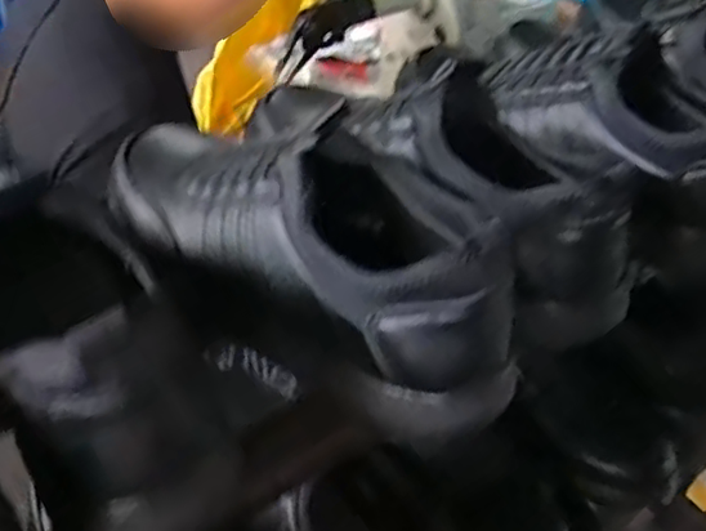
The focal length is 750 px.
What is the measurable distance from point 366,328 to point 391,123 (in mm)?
141

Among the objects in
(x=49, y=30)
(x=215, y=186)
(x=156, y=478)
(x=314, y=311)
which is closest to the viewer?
(x=156, y=478)

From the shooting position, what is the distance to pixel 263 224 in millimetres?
353

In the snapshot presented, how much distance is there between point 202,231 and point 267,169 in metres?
0.050

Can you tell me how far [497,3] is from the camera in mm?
1576

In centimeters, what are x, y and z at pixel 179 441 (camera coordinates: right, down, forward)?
(-6.5, 6.6, 28.4)

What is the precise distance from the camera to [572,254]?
36.5cm

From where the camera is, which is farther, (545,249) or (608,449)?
(608,449)

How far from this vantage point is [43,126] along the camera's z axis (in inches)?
34.58

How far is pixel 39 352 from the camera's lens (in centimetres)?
24.5

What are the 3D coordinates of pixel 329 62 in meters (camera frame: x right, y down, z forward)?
(-0.052, -0.442, 1.643)

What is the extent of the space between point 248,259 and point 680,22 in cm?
34.2

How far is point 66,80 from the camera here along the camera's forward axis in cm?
88.0

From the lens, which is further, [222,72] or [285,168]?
[222,72]

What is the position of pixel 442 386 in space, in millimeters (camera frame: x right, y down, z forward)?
(38, 52, 323)

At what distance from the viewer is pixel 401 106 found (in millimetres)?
412

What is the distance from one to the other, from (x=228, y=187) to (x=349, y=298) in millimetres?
104

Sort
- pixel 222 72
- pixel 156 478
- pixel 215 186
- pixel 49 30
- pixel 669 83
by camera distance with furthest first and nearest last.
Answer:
pixel 222 72, pixel 49 30, pixel 669 83, pixel 215 186, pixel 156 478

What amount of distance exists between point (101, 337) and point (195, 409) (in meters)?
0.067

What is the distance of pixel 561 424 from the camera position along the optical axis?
0.636m

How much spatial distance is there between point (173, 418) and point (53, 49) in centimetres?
73.2

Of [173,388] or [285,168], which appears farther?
[285,168]

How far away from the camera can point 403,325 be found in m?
0.308
